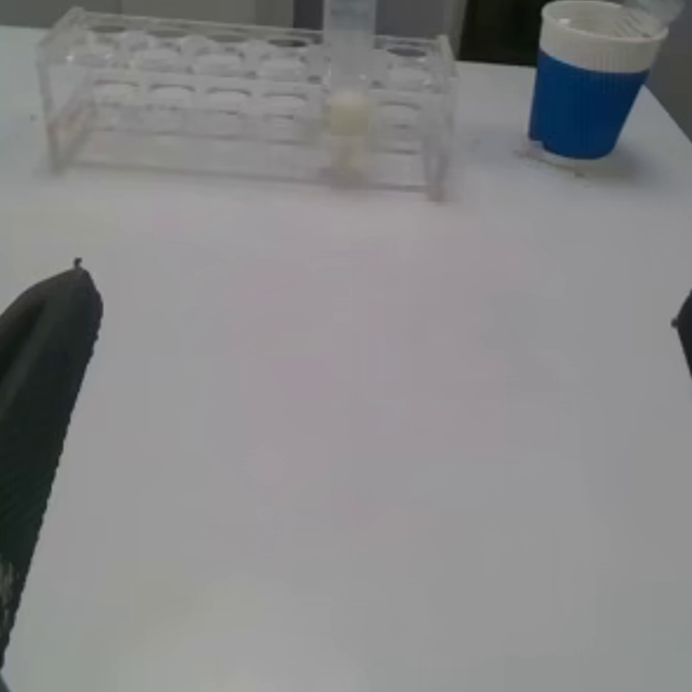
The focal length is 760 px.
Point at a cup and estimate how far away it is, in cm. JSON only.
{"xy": [594, 59], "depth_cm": 45.6}
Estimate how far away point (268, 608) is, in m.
0.245
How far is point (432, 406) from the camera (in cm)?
32.3
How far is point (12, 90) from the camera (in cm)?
54.4
